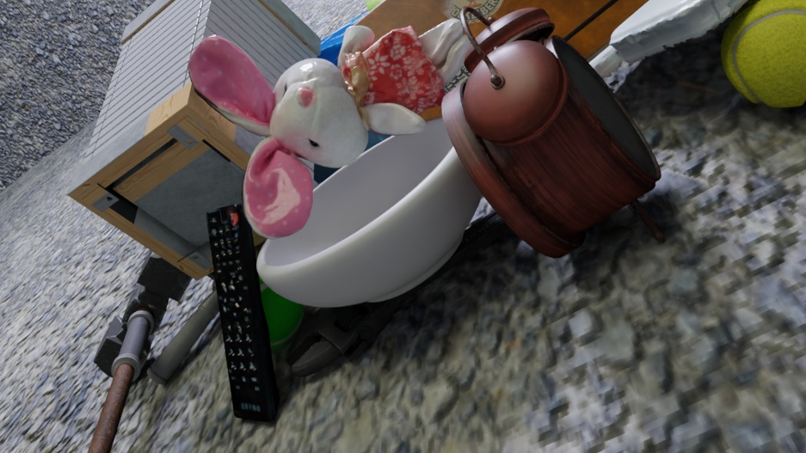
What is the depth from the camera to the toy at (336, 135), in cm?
55.7
